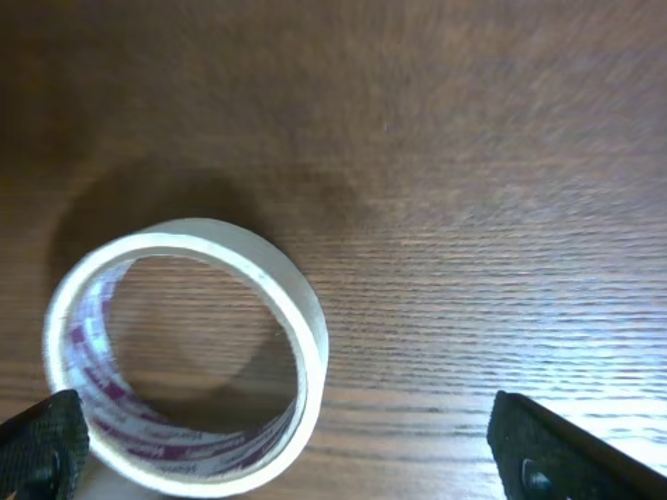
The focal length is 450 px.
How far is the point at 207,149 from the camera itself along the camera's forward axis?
0.142 meters

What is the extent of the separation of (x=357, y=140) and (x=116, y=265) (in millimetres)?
82

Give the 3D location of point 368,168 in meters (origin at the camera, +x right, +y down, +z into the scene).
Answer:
(0.011, -0.025, 0.140)

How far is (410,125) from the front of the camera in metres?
0.137

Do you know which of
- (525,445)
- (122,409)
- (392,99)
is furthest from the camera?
(122,409)

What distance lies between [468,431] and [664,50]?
0.416ft

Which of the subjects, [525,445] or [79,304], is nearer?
[525,445]

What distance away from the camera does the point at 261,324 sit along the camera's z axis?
0.155 metres

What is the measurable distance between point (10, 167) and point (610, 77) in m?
0.191

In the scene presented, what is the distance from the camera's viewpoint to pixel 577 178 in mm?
137

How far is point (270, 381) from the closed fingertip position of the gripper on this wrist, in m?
0.068

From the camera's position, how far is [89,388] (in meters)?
0.147

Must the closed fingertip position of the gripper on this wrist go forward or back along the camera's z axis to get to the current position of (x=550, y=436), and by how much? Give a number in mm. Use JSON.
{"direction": "back", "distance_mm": 17}

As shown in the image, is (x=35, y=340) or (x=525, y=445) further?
(x=35, y=340)

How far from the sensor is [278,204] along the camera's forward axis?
0.475ft

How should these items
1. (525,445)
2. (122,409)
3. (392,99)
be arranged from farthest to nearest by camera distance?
(122,409) > (392,99) > (525,445)

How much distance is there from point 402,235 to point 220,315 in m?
0.068

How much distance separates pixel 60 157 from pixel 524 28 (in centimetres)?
15.0

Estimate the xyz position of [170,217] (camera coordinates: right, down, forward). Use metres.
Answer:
(-0.055, -0.011, 0.148)

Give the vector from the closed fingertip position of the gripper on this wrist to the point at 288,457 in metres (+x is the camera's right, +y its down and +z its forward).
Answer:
(-0.005, 0.030, 0.045)

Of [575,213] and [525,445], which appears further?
[575,213]

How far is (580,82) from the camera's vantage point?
131mm

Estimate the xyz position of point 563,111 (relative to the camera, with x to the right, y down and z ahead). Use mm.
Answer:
(65, -39, 133)

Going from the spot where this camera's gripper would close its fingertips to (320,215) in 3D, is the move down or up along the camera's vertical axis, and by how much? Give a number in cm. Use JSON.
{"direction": "up", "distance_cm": 4.5}

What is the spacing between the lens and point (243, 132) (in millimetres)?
140

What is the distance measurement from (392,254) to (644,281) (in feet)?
0.244

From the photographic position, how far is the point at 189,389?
0.536ft
